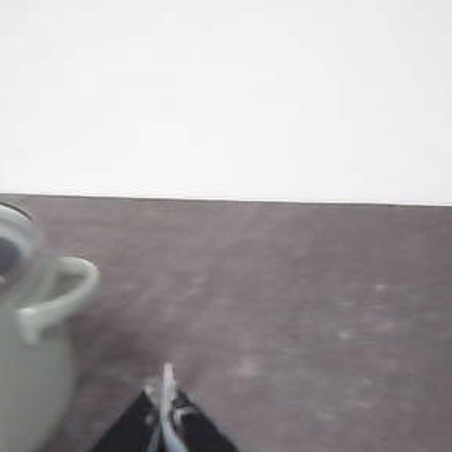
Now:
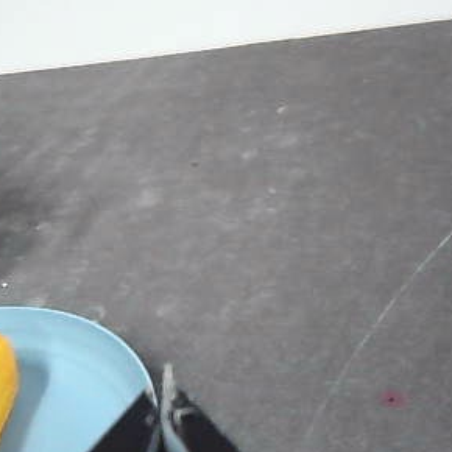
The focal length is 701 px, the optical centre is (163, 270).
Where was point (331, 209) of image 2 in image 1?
[422, 415]
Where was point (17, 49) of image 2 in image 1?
[137, 178]
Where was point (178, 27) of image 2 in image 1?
[287, 179]
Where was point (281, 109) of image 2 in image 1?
[380, 288]
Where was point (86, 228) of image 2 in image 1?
[191, 391]
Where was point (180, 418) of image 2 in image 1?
on the gripper
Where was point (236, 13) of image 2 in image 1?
[343, 174]
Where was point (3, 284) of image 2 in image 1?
hidden
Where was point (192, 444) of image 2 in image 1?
on the gripper
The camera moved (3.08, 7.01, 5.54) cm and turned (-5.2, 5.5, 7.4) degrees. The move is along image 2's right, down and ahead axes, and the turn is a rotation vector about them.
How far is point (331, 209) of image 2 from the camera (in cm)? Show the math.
Same point in image 1: (422, 415)
Lens distortion: small
With the camera's turn undone = (422, 415) rotated by (5.2, -5.5, -7.4) degrees = (357, 318)
Disparity in y = 318 - 209 = 109 px
Pixels from centre = 318 - 270 = 48 px
Depth = (focal length * move down - pixels from centre * move ahead) / disparity = (701 * 7.01 - 48 * 5.54) / 109 = (4914.01 - 265.92) / 109 = 4648.09 / 109 = 42.6 cm
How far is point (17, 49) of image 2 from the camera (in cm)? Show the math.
Same point in image 1: (137, 178)
Lens distortion: small
With the camera's turn undone = (137, 178) rotated by (5.2, -5.5, -7.4) degrees = (52, 120)
Disparity in y = 120 - 49 = 71 px
Pixels from centre = 120 - 270 = -150 px
Depth = (focal length * move down - pixels from centre * move ahead) / disparity = (701 * 7.01 - (-150) * 5.54) / 71 = (4914.01 - (-831)) / 71 = 5745.01 / 71 = 80.9 cm
